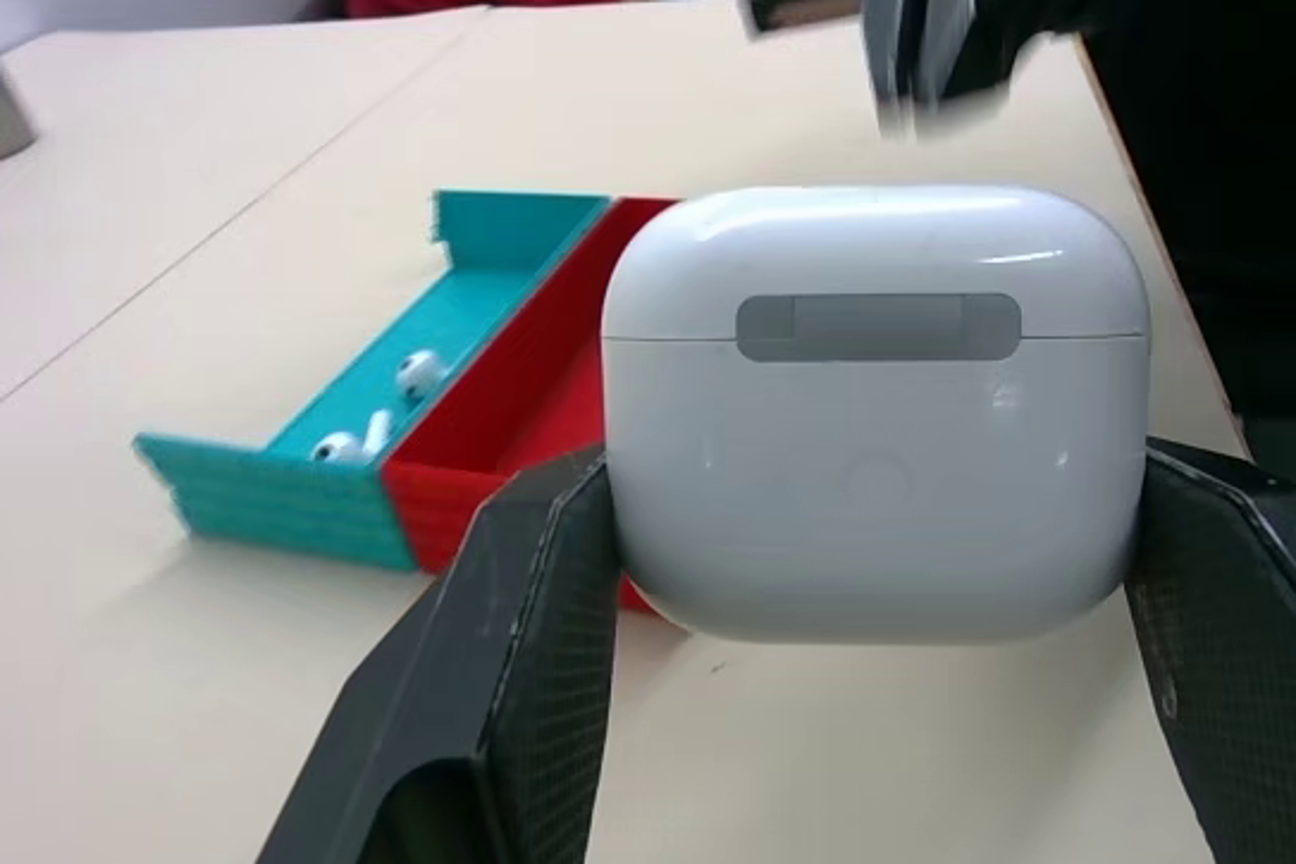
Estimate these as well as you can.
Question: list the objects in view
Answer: white earbud case, earbuds, teal and red bins, gripper jaws, table

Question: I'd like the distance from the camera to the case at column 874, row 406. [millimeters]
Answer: From the lens, the case at column 874, row 406 is about 86 mm away.

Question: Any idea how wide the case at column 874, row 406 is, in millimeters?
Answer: To fit around the case at column 874, row 406, the fingers should spread 51 mm.

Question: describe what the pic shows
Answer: Dark gripper jaws hold a closed white earbud case over a pale table, with white earbuds in a teal bin joined to a red one and another dark device blurred at the top.

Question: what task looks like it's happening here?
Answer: The gripper is holding up an earbud case, probably to sort it or pair it with its earbuds.

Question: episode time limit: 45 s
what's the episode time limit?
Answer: The episode time limit is 45 s.

